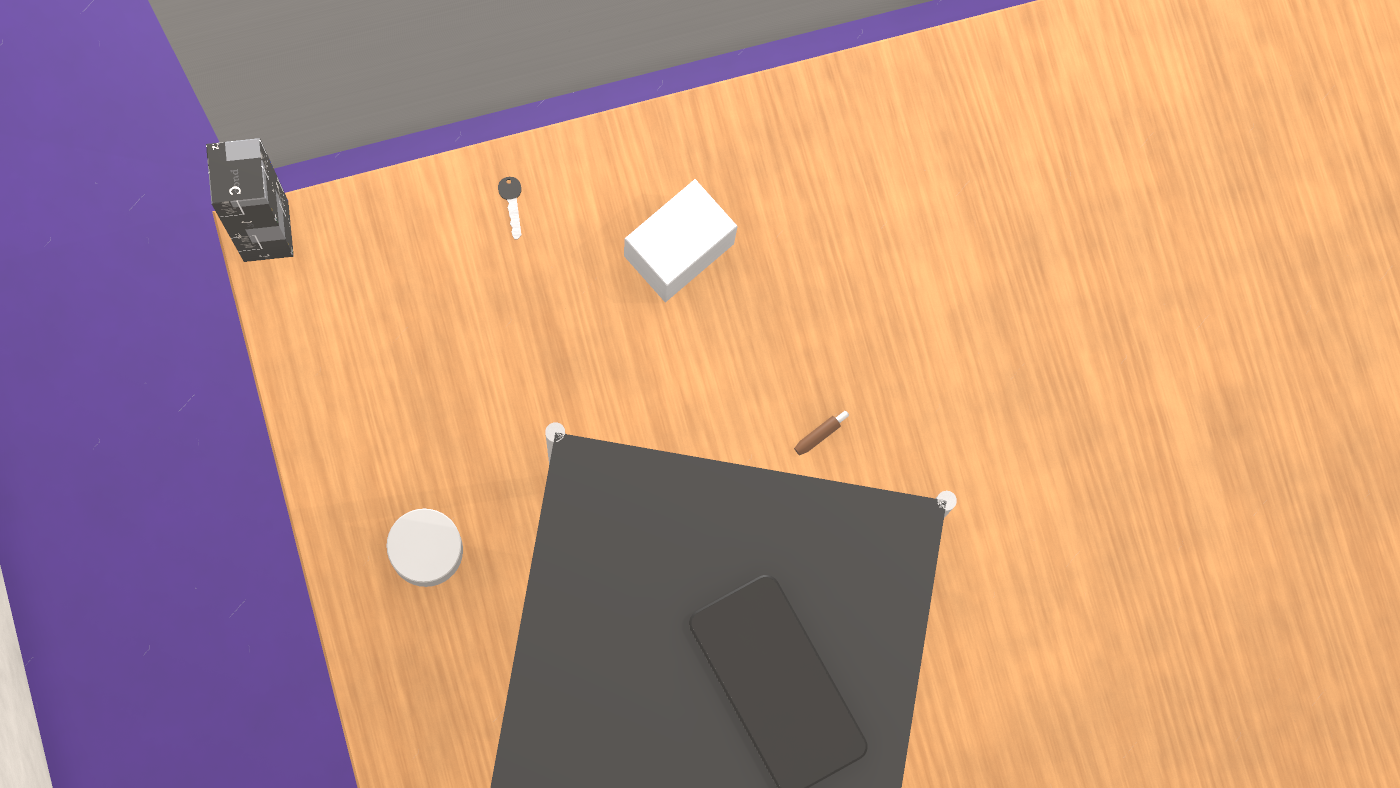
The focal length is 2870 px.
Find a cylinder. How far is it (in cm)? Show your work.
Pixel: (424, 547)
Endpoints: (425, 509), (425, 586)
Apparent size = 586 − 509 = 77 px
Physical size ≈ 6.0 cm
Distance = focal length × physical size / apparent size = 2870 × 6.0 / 77 = 223.6 cm
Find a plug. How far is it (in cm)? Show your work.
Pixel: (820, 433)
Endpoints: (797, 451), (847, 412)
Apparent size = √((847 − 797)² + (451 − 412)²) = 63 px
Physical size ≈ 5.2 cm
Distance = focal length × physical size / apparent size = 2870 × 5.2 / 63 = 236.9 cm
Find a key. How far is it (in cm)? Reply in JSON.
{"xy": [511, 197], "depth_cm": 231.5}
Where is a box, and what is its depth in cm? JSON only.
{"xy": [249, 199], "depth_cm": 211.1}
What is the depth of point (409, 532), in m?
2.235
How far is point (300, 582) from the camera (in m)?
2.872
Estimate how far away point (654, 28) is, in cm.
282.6
